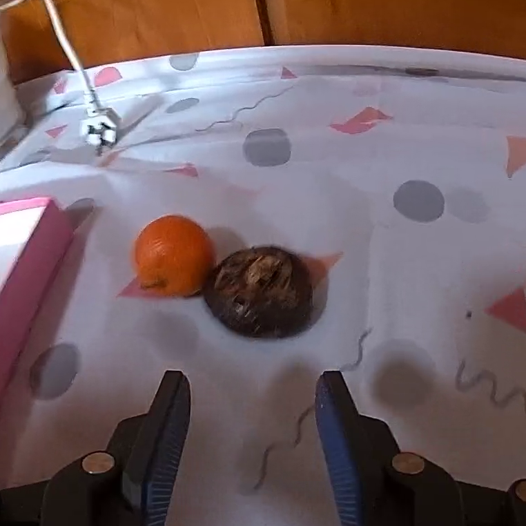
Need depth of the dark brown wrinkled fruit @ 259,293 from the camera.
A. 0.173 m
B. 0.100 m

A

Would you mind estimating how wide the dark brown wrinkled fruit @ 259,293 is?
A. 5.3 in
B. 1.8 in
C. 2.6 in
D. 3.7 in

B

